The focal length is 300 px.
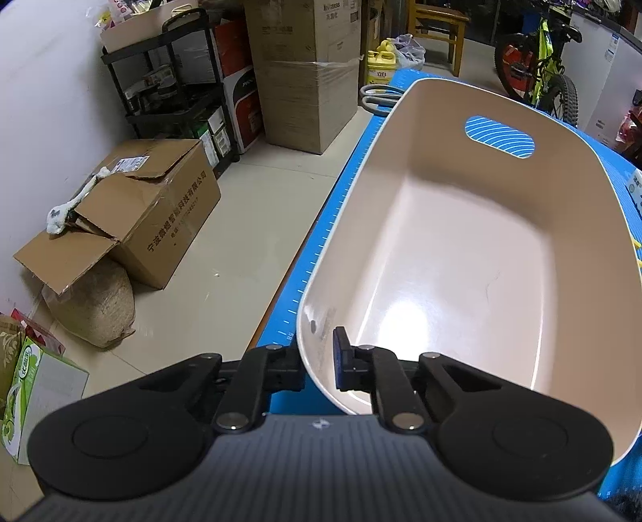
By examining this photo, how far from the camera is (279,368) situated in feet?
0.313

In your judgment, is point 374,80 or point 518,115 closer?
point 518,115

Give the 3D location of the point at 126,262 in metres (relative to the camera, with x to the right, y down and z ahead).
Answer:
(-0.532, -0.001, 0.675)

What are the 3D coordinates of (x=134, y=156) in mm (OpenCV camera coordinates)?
(-594, -331, 751)

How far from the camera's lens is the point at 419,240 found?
27.7cm

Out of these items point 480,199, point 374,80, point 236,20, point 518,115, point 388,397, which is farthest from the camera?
point 374,80

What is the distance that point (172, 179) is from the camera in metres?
0.696

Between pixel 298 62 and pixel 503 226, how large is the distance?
808 millimetres

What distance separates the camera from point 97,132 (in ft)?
2.348

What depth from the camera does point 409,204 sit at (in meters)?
0.301

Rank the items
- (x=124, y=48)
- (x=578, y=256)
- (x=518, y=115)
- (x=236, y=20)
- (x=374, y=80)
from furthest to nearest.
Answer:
1. (x=374, y=80)
2. (x=236, y=20)
3. (x=124, y=48)
4. (x=518, y=115)
5. (x=578, y=256)

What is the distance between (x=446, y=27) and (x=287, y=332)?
2321 millimetres

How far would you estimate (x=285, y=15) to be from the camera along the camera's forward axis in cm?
63.8

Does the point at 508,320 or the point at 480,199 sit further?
the point at 480,199

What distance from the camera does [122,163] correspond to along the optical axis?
0.738 m

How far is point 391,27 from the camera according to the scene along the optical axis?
1.410 m

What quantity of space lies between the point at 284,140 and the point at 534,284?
40.71 inches

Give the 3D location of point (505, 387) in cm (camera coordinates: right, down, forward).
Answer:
(4.8, 3.3, 6.4)

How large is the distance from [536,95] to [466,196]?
988 millimetres

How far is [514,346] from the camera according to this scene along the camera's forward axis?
214 mm

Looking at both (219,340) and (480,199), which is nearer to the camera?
(480,199)

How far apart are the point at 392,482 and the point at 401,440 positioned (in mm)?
12

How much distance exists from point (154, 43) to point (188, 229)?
55.3 centimetres
